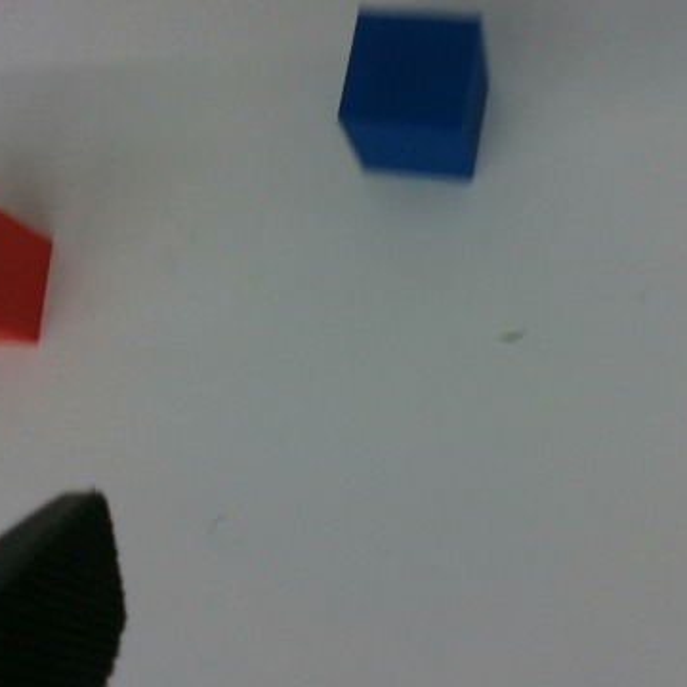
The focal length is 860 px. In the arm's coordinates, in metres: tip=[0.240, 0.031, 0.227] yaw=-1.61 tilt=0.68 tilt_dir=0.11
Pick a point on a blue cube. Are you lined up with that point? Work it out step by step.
Blue cube: pixel (411, 111)
Spot straight below the gripper: (489, 617)
Offset right in the image ≈ -0.021 m
Offset up in the image ≈ 0.184 m
Image right, in the arm's axes = (cos(yaw), sin(yaw)) = (cos(-1.61), sin(-1.61)) = (-0.039, -0.999)
Image up, in the arm's axes = (-sin(yaw), cos(yaw)) = (0.999, -0.039)
Move = offset right * image right + offset up * image up = -0.021 * (-0.039, -0.999) + 0.184 * (0.999, -0.039) = (0.185, 0.014) m
Target = tip + move = (0.240, 0.031) + (0.185, 0.014) = (0.425, 0.045) m
Length of the move = sqrt(0.185^2 + 0.014^2) = 0.186 m
Lined up (within 0.02 m)? 0.186 >= 0.02, so no
